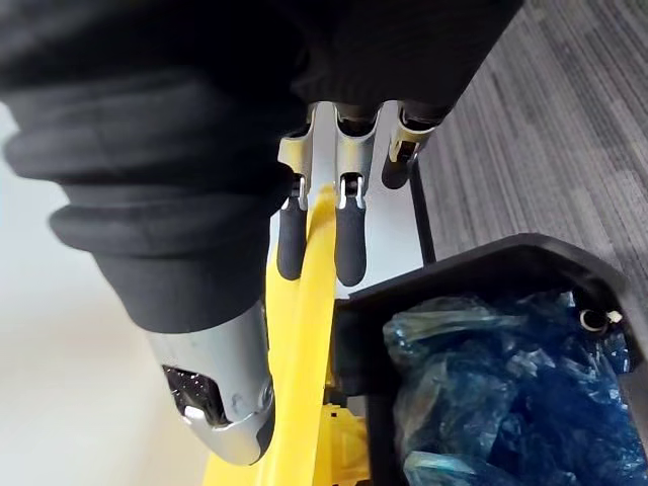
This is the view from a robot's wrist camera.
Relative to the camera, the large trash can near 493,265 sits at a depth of 10.9 inches.
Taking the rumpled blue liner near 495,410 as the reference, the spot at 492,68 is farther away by 17.9 inches.
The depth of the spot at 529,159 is 25.5 inches.
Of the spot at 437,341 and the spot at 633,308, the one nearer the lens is the spot at 633,308.
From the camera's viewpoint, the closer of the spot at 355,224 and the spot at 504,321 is the spot at 355,224.
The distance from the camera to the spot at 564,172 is 23.2 inches.
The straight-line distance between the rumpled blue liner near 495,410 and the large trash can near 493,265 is 6.3 inches.
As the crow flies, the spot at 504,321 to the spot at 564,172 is 17.8 inches.
